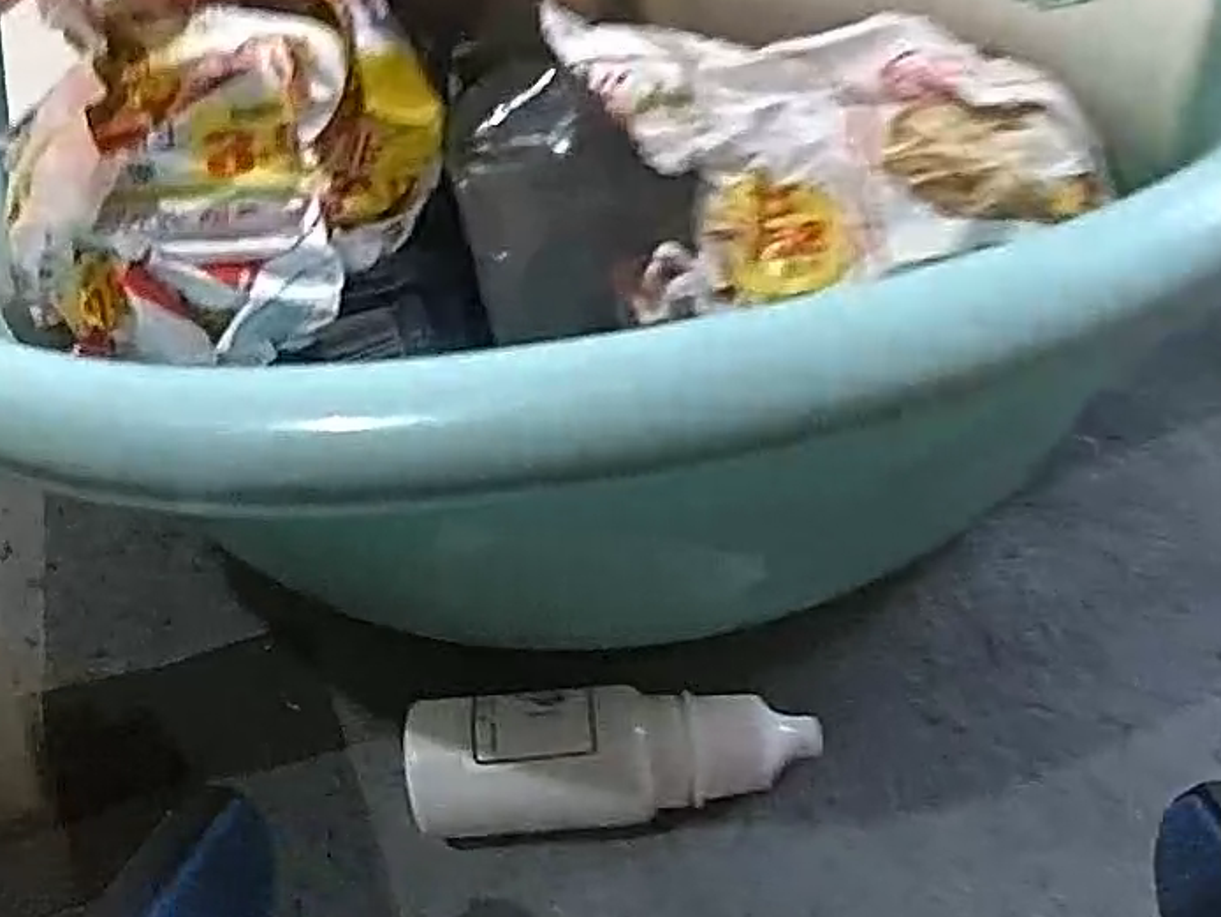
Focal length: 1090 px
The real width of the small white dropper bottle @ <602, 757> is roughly 2 cm.
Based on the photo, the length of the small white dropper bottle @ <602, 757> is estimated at 6 cm.
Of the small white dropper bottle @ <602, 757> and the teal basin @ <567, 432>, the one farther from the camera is the small white dropper bottle.
